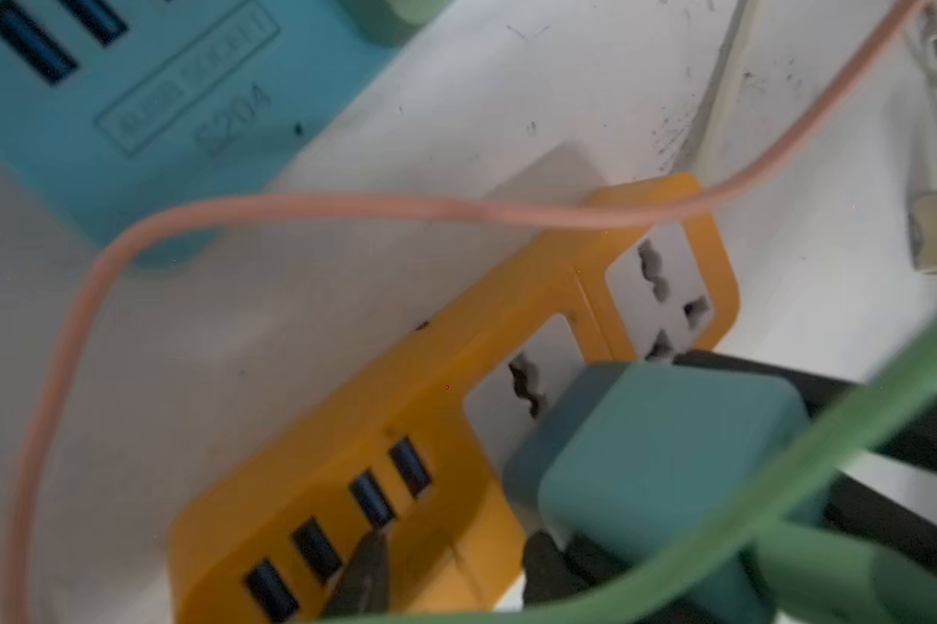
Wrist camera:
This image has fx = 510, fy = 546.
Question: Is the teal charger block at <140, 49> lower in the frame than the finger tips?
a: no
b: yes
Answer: a

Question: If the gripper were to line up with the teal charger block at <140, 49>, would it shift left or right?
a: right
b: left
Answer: b

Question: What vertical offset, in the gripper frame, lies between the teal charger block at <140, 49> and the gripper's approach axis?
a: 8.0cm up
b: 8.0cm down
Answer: a

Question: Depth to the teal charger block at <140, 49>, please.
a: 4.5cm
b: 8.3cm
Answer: b

